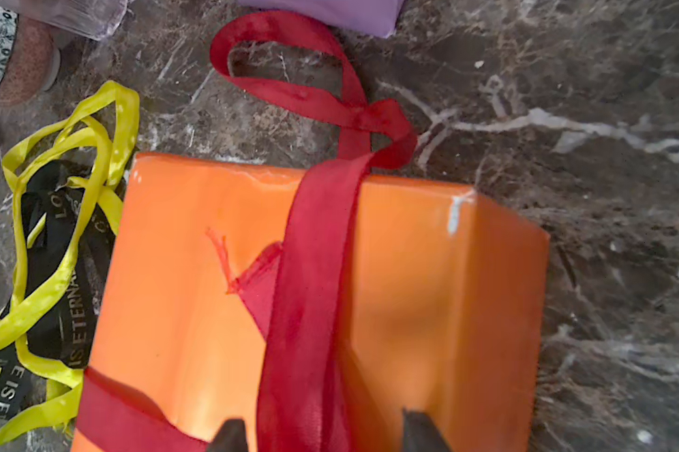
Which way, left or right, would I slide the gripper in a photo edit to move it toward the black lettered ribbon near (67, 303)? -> Left
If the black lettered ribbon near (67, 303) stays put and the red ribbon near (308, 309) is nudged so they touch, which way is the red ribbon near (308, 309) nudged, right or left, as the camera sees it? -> Left
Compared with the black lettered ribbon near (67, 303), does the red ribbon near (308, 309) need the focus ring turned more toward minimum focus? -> Yes
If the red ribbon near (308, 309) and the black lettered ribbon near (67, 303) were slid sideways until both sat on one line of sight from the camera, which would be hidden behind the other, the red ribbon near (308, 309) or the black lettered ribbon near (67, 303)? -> The black lettered ribbon
